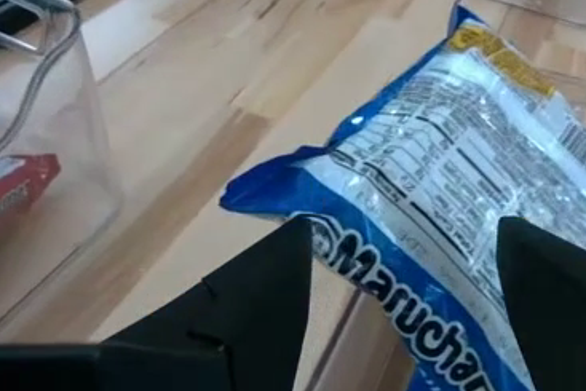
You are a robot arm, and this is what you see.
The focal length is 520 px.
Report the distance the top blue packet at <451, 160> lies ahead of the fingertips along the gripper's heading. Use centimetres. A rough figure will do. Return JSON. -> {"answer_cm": 3}
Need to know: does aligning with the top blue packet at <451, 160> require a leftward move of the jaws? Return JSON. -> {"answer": false}
